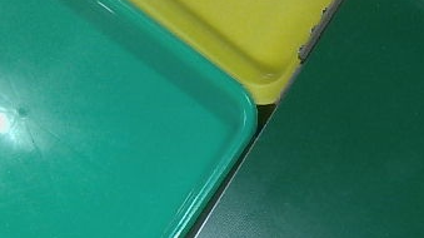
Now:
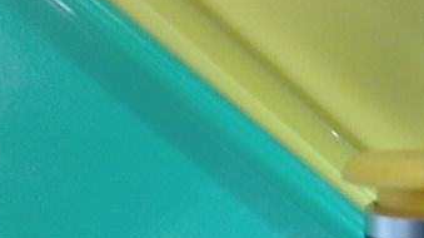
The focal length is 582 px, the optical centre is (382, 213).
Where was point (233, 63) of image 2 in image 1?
out of view
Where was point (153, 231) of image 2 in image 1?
[49, 52]
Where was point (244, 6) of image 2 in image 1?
out of view
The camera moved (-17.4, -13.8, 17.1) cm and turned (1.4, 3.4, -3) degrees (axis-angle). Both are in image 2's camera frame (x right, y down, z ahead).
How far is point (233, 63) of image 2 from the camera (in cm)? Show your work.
Same point in image 1: out of view, so can't triangulate
Estimated depth ≈ 25.1 cm
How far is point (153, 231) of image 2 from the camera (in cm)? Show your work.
Same point in image 1: (49, 52)
Lens distortion: small
Without the rotation = (49, 52) rotated by (-1.4, -3.4, 3) degrees = (13, 43)
Parallax in y = 43 − 231 = -188 px
Pixels from centre = 43 − 213 = -170 px
Depth = (focal length × move down − pixels from centre × move ahead) ÷ parallax = (582 × (-13.8) − (-170) × 17.1) ÷ (-188) = (-8031.6 − (-2907)) ÷ (-188) = -5124.6 ÷ (-188) = 27.3 cm
